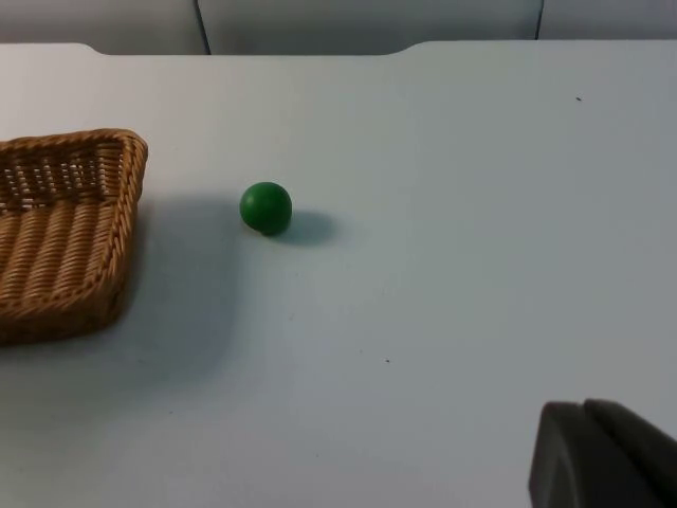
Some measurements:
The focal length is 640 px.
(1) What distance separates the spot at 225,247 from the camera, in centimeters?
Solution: 55 centimeters.
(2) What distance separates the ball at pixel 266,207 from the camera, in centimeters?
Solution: 53 centimeters.
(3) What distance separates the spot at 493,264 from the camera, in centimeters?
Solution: 52 centimeters.
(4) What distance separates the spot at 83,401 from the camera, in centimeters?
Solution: 46 centimeters.
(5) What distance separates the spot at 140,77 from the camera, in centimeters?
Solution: 74 centimeters.
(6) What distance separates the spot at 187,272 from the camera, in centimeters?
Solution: 54 centimeters.
